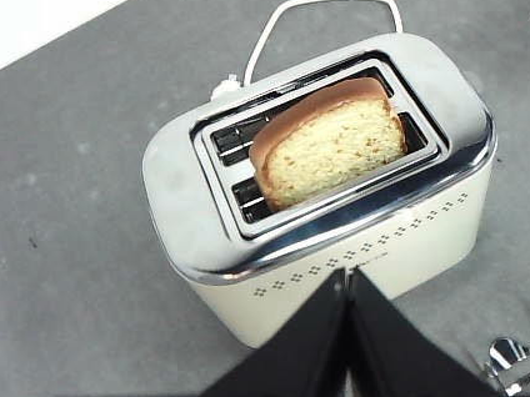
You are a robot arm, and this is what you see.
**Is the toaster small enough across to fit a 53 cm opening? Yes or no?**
yes

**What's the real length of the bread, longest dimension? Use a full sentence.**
In the real world, the longest dimension of the bread is about 10.0 cm.

